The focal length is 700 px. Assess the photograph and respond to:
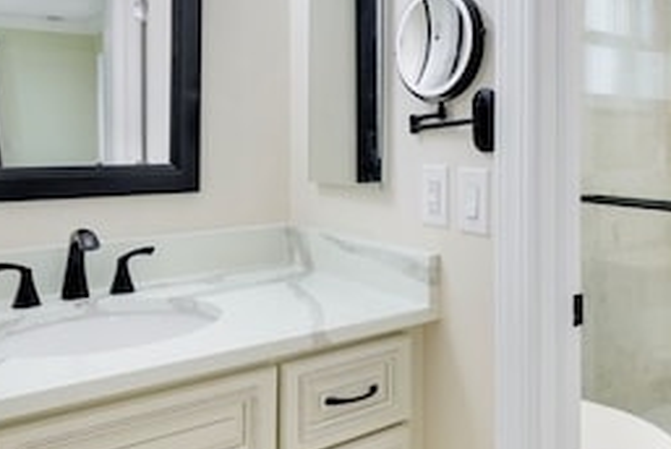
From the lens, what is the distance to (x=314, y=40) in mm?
1743

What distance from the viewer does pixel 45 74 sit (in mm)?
1553

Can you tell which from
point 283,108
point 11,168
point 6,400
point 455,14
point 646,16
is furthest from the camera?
point 646,16

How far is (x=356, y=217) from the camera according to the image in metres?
1.68

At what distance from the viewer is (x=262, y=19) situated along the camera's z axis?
1807 mm

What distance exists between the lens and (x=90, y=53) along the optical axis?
159 centimetres

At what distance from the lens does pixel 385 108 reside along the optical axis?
153cm

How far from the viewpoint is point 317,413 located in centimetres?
135

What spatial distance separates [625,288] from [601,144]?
1.77 ft

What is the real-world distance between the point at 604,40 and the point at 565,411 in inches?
63.4

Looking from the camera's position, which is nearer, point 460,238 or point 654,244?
point 460,238

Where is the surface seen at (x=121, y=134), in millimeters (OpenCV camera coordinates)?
(-493, -222, 1655)

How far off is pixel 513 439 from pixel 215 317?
62 cm

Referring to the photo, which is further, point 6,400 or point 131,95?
point 131,95

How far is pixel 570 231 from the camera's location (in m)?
1.25

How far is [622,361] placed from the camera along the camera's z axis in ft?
8.52

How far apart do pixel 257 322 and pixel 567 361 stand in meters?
0.58

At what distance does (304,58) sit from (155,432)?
39.1 inches

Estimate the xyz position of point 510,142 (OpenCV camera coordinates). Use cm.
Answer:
(32, -15, 122)

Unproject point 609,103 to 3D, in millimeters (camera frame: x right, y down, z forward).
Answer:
(1010, -452, 2456)

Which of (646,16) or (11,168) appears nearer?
(11,168)

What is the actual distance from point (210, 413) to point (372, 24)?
87 cm

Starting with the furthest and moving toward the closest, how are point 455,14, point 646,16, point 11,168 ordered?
point 646,16 → point 11,168 → point 455,14
